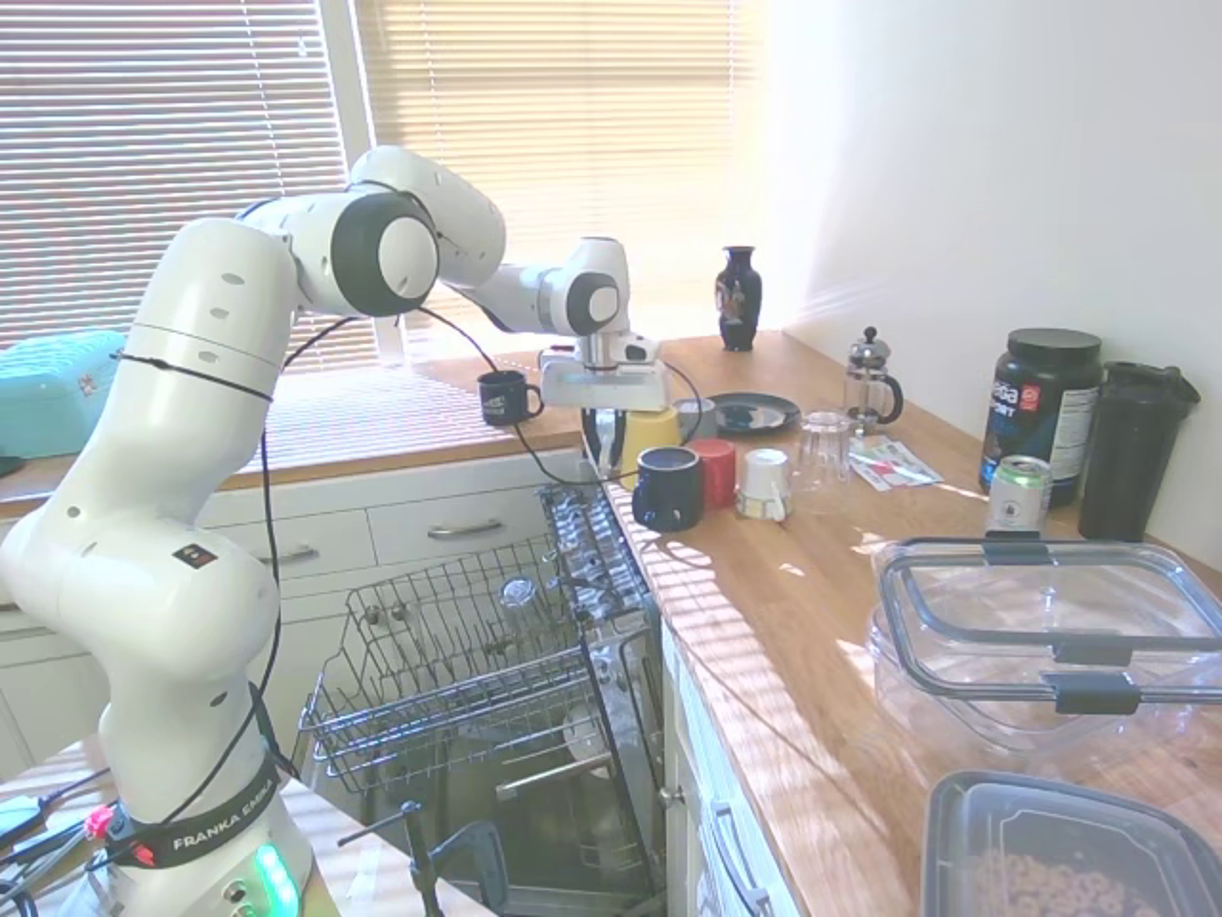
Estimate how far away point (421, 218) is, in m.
0.645
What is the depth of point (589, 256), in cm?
102.4
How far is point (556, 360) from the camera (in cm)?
114.4
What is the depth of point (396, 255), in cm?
62.1
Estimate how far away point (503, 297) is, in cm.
102.4
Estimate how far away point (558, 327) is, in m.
1.004
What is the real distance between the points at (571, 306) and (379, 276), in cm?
39.2
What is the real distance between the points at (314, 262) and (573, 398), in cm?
56.7
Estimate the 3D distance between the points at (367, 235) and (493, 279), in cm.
40.5
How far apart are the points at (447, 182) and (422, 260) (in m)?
0.142
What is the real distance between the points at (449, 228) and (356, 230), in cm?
15.2
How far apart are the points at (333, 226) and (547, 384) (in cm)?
56.5
